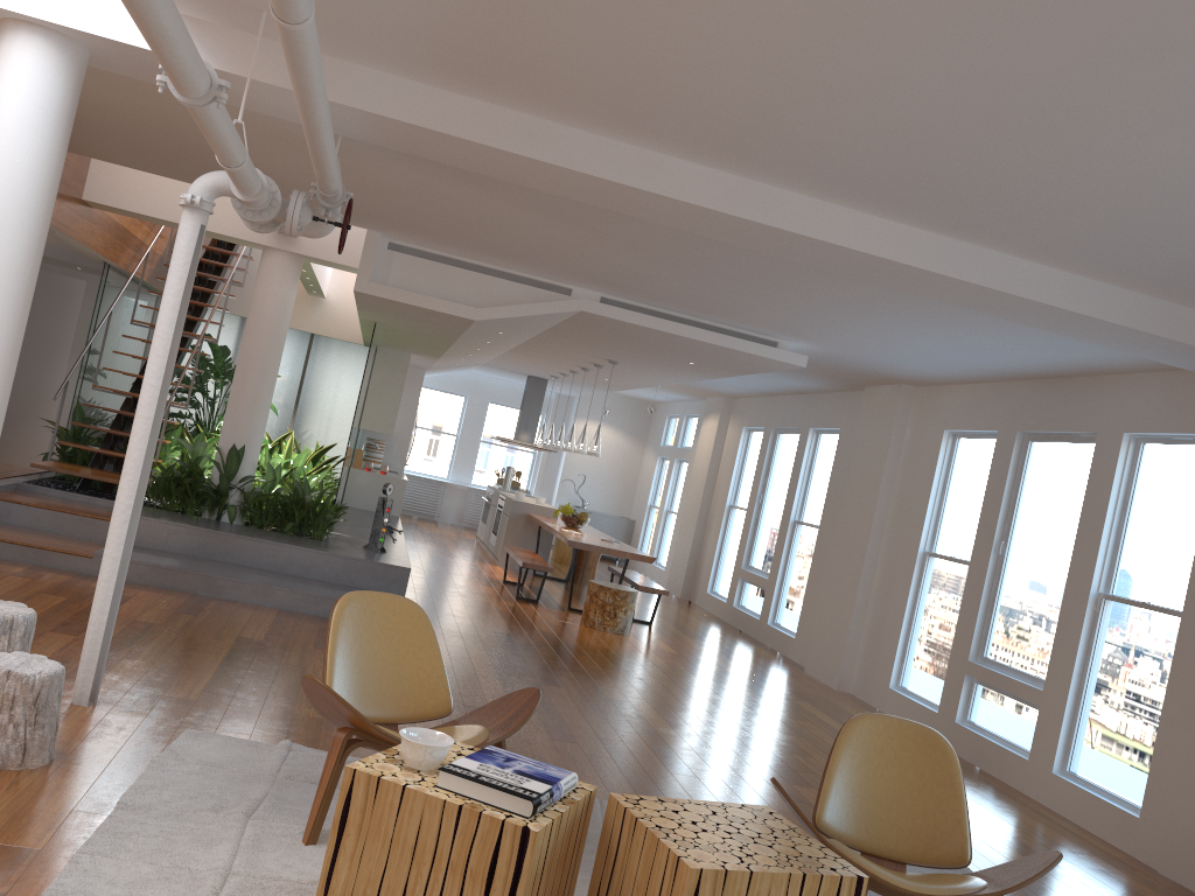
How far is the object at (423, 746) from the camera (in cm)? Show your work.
Edges: (400, 743), (453, 743)
Real span ≈ 14.6 cm
Apparent span = 453 - 400 = 53 px
Focal length ≈ 1030 px
Distance from the camera = focal length * real span / apparent span = 1030 * 14.6 / 53 = 283.7 cm
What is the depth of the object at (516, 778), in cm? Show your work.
Edges: (449, 763), (560, 798)
Real span ≈ 31.5 cm
Apparent span = sqrt((560 - 449)^2 + (798 - 763)^2) = 116 px
Distance from the camera = focal length * real span / apparent span = 1030 * 31.5 / 116 = 279.7 cm
